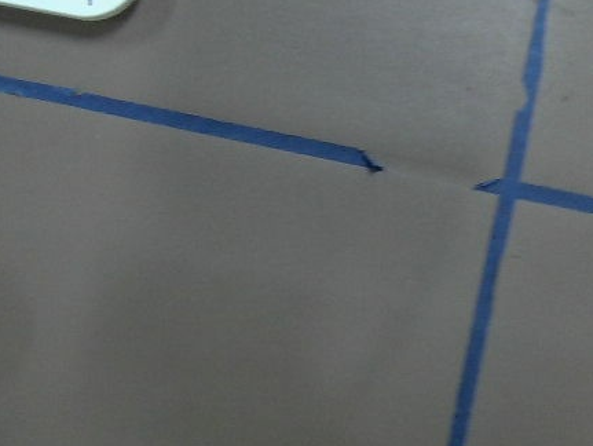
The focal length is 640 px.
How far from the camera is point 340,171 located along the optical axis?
0.37 metres

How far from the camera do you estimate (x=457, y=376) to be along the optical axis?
359 millimetres

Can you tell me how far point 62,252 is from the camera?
38.0 cm

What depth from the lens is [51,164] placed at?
1.260ft

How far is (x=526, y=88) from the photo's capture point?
0.37m

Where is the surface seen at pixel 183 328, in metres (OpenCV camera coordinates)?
(-0.066, 0.062, 0.371)

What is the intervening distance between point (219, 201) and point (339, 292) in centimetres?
8.8

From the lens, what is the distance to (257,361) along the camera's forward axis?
1.204 feet

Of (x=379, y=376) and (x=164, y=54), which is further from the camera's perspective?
(x=164, y=54)

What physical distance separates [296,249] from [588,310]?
6.67 inches

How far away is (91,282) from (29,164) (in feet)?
0.26

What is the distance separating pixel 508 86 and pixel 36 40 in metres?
0.28

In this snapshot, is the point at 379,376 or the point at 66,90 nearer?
the point at 379,376

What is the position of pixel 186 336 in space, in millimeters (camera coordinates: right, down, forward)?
(-65, 67, 371)

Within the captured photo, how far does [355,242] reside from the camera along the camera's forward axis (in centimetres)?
36.9

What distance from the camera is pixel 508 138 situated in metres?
0.37

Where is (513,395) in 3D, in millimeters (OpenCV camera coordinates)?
(124, 98, 356)

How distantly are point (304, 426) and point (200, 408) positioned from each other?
62 millimetres

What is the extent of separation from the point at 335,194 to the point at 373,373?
0.11 meters

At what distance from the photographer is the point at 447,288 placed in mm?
363
